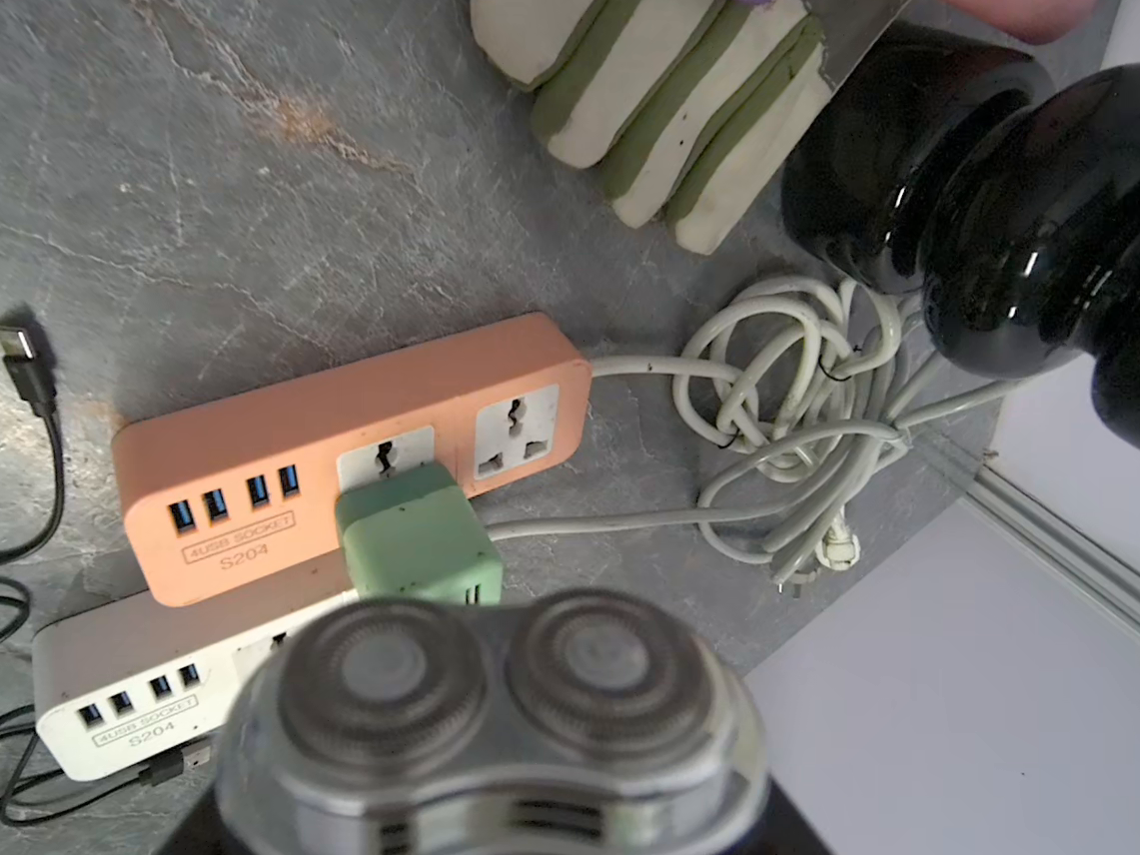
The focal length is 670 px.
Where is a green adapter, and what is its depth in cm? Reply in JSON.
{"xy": [420, 551], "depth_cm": 20.2}
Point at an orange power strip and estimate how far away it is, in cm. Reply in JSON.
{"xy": [234, 472], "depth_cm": 19.4}
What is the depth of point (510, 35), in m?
0.182
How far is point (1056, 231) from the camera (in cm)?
20.5
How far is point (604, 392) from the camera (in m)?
0.304
